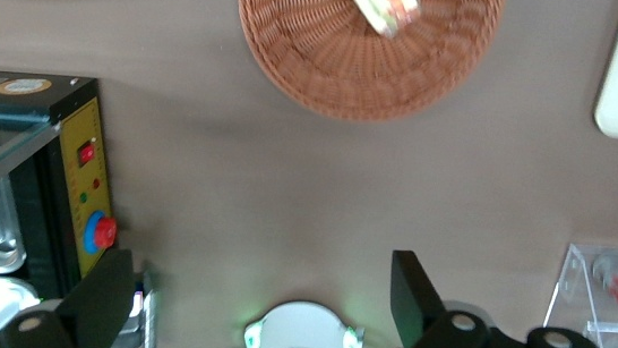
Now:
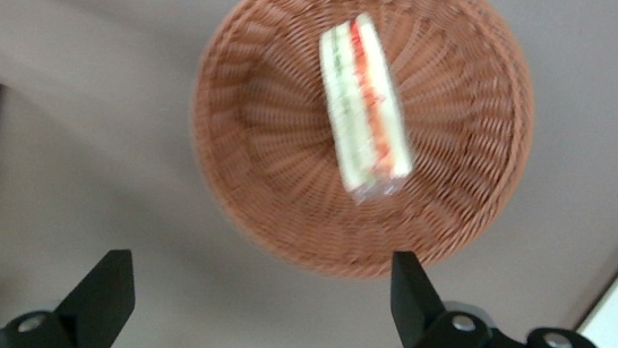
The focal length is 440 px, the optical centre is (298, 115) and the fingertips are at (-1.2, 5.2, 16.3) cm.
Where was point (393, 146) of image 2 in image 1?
out of view
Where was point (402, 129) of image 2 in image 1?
out of view
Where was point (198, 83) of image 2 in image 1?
[241, 11]
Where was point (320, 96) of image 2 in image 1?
out of view
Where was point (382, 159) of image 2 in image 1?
[394, 1]
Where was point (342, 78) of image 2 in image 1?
out of view
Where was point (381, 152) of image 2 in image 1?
out of view
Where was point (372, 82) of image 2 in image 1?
out of view
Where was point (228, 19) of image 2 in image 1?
out of view
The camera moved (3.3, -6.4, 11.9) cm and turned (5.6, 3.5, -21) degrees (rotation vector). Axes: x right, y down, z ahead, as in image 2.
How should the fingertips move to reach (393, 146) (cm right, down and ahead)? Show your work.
Match in image 1: out of view, so can't triangulate
Depth: about 31.6 cm
Right of the camera = (x - centre x) * depth / focal length = (393 - 298) * 31.6 / 440 = 6.8 cm
Down from the camera = (y - centre y) * depth / focal length = (146 - 115) * 31.6 / 440 = 2.2 cm
Offset = (right, down, depth) - fingertips = (6.8, 2.2, 31.6) - (-1.2, 5.2, 16.3) = (8.0, -3.0, 15.3) cm
If I closed now, would that point be between the fingertips? no
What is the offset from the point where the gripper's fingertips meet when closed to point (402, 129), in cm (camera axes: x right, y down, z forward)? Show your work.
Match in image 1: out of view, so can't triangulate
Depth: about 32.9 cm
Right of the camera = (x - centre x) * depth / focal length = (402 - 298) * 32.9 / 440 = 7.8 cm
Down from the camera = (y - centre y) * depth / focal length = (129 - 115) * 32.9 / 440 = 1.0 cm
Offset = (right, down, depth) - fingertips = (7.8, 1.0, 32.9) - (-1.2, 5.2, 16.3) = (9.0, -4.2, 16.6) cm
If I closed now, would that point be between the fingertips? no
